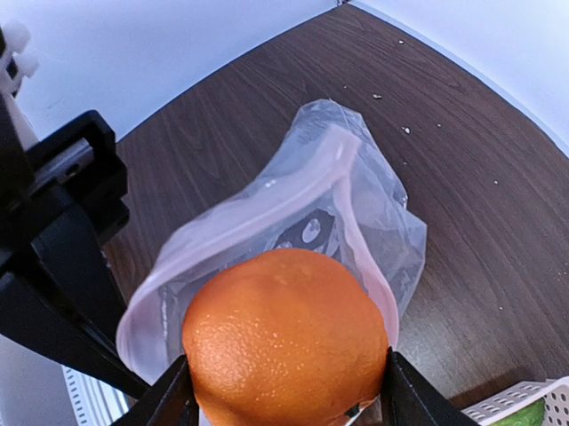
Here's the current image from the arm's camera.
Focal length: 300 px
Say whether the arm needs to shift left or right to align with the basket @ column 494, row 408.

right

How far is the basket @ column 494, row 408 in front of your fingers, counting only the gripper's forward direction?

3.5 centimeters

up or down in the picture so the gripper points at the basket @ column 494, row 408

down

